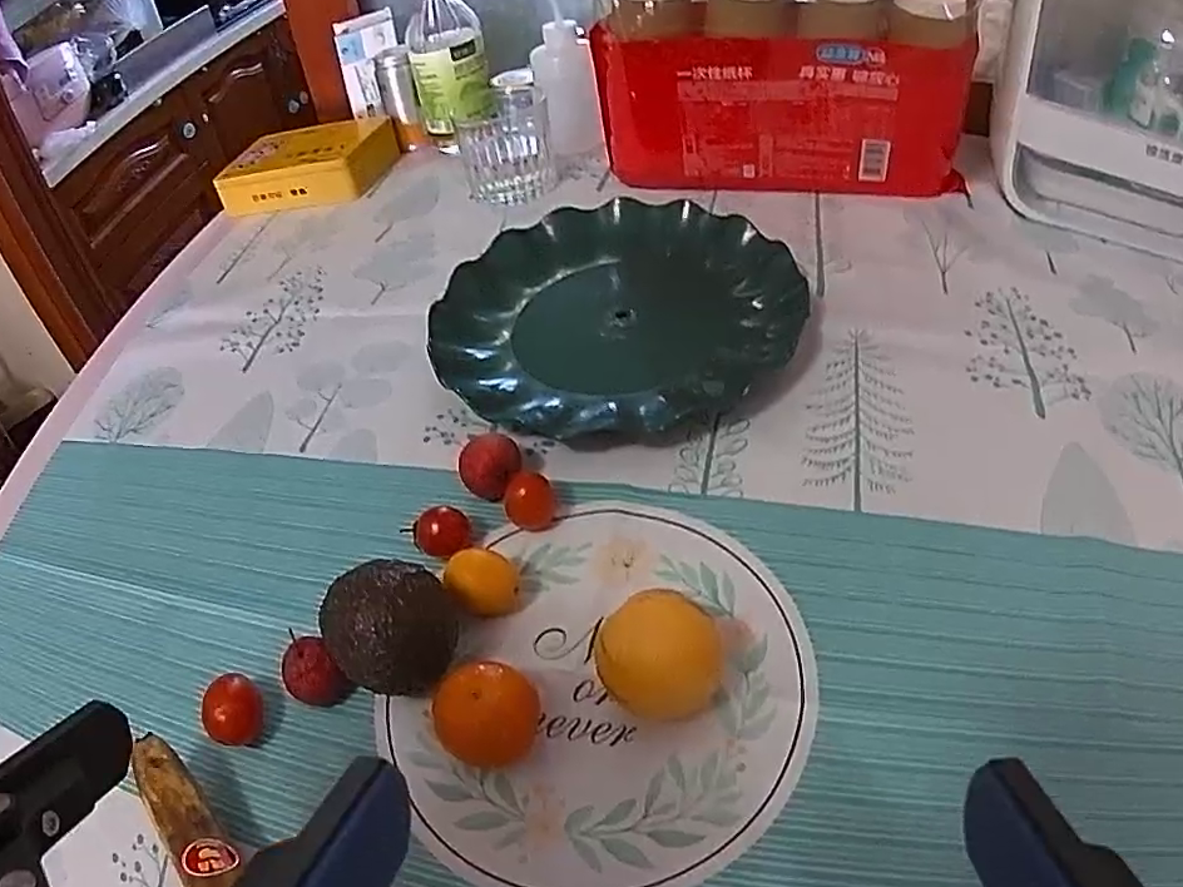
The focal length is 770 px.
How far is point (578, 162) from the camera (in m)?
0.630
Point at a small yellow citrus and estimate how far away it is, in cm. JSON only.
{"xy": [659, 660], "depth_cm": 29.9}
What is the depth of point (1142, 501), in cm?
38.4
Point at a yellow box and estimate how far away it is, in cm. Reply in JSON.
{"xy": [332, 162], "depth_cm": 59.6}
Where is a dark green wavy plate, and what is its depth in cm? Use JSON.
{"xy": [624, 315], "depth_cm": 48.0}
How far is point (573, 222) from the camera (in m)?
0.523
